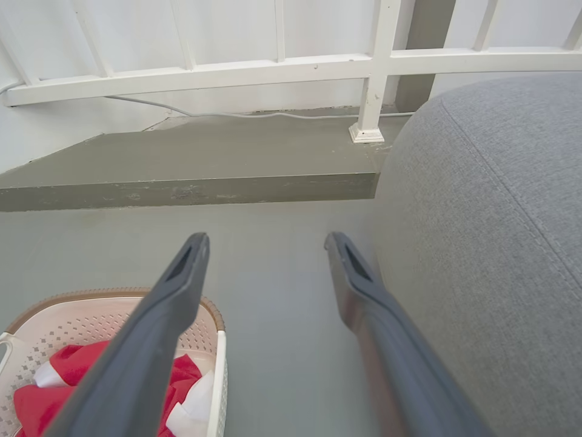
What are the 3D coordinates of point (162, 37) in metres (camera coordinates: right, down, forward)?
(-0.351, -0.497, 0.770)

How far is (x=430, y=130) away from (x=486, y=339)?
8.47 inches

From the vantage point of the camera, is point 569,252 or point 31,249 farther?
point 31,249

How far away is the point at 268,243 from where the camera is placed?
609 mm

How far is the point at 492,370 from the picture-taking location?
0.20m

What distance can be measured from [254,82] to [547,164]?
0.54 metres

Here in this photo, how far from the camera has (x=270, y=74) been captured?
0.63 meters

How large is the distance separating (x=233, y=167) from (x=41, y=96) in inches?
19.27

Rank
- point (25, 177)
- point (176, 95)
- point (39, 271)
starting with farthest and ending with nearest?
point (176, 95), point (25, 177), point (39, 271)

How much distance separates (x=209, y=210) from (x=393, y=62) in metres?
0.50

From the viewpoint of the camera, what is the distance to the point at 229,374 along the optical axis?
429mm

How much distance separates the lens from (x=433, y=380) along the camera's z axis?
0.06 metres

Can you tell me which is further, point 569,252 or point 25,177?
point 25,177

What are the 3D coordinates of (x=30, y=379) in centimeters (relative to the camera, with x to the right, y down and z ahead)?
(-33.8, 21.1, 34.2)

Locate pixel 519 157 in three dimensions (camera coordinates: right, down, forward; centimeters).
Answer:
(17.5, -4.7, 24.5)

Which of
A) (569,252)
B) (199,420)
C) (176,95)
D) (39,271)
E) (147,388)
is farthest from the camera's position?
(176,95)

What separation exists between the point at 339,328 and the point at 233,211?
344 millimetres

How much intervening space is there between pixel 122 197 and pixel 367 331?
0.74 m

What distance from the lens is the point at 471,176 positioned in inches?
10.29

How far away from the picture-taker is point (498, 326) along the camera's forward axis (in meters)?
0.20

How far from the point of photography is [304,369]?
437mm

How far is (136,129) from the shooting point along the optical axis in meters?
0.90
